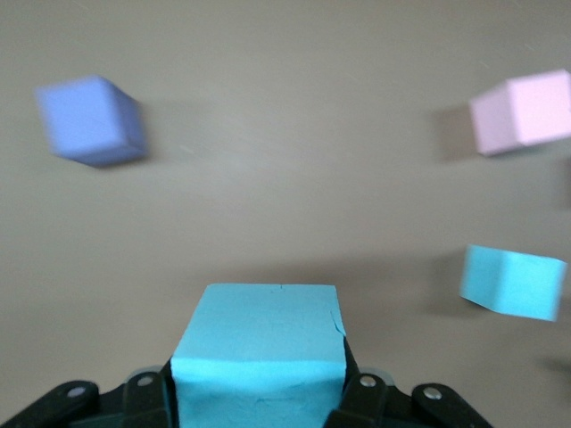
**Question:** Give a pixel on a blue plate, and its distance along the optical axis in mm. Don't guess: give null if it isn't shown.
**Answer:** null

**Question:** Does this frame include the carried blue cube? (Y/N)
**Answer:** Y

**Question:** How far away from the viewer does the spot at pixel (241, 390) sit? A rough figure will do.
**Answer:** 117 mm

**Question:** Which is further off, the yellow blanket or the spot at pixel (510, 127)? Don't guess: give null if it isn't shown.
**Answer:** null

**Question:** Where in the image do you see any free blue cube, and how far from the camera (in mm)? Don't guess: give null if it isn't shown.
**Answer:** (513, 281), 330 mm

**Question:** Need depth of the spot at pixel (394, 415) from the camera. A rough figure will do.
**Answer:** 104 mm

